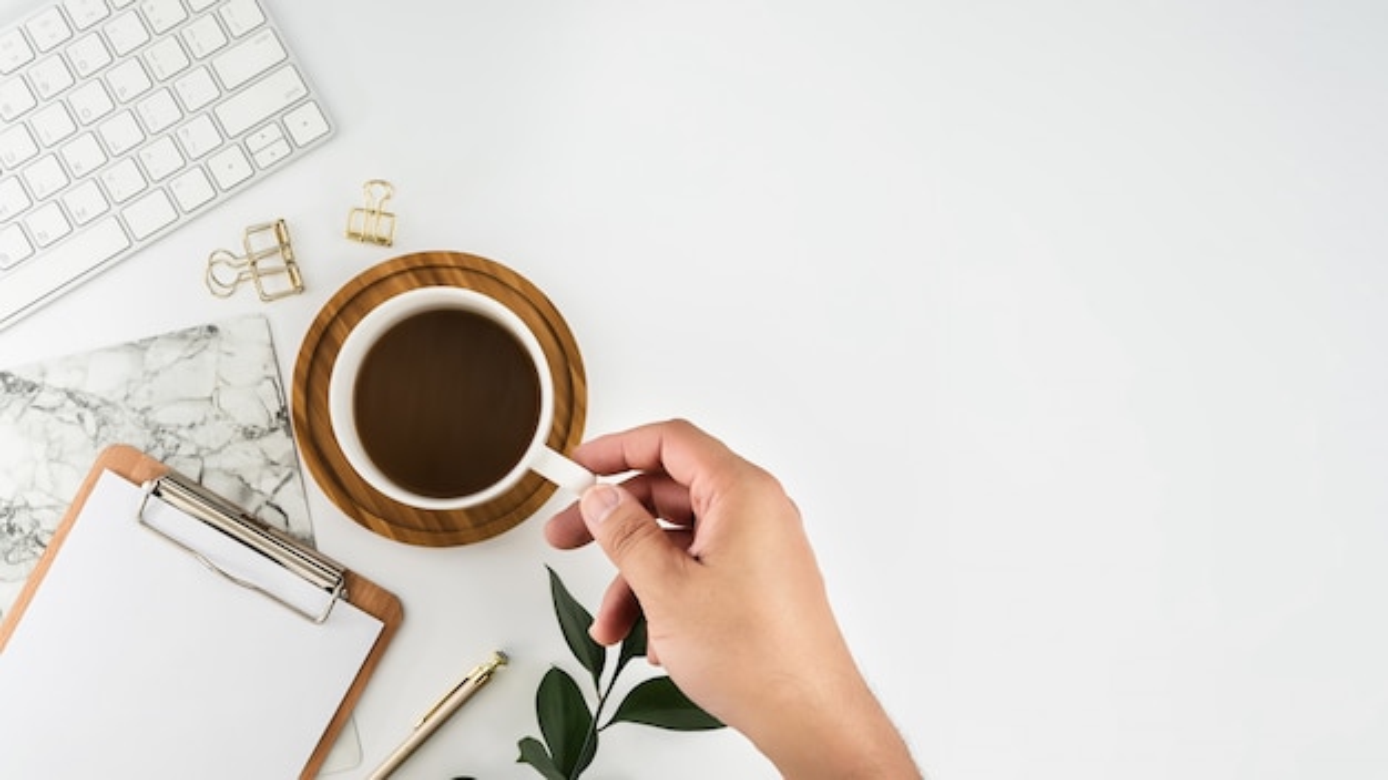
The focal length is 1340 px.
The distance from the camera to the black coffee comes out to 57 cm.
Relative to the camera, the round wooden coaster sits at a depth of 57 cm.
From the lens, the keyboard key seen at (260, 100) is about 58 cm away.
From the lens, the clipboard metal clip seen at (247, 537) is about 57 cm away.
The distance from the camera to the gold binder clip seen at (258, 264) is 58 cm.
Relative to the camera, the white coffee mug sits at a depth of 54 cm.
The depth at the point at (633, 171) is 60 cm.
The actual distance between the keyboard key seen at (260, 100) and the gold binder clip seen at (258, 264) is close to 7 cm.
